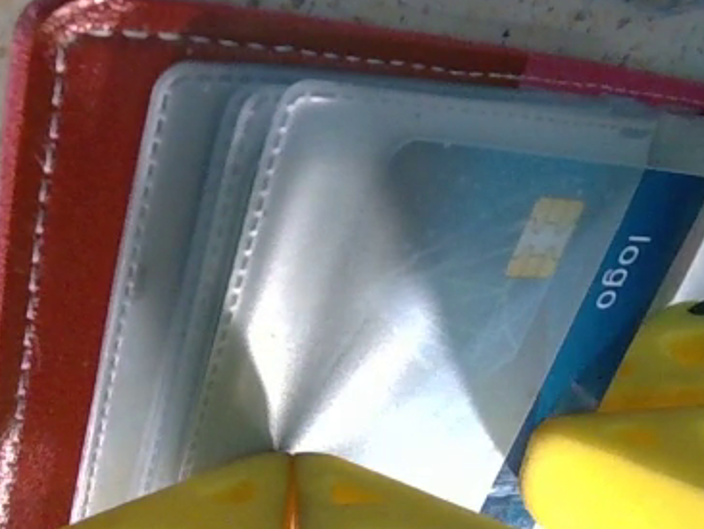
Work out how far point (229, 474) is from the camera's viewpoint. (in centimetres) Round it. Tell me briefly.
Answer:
Point (229, 474) appears at a camera distance of 8 cm.
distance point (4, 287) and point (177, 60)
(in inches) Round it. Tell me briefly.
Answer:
The estimated distance from point (177, 60) to point (4, 287) is 1 in.
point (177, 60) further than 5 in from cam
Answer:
no
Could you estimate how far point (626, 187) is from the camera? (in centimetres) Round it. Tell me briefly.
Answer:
Looking through the camera, point (626, 187) is about 10 cm away.
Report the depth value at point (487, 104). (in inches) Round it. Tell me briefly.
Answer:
The estimated depth of point (487, 104) from the camera is 3 in.
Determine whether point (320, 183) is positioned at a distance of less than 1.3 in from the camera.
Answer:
no
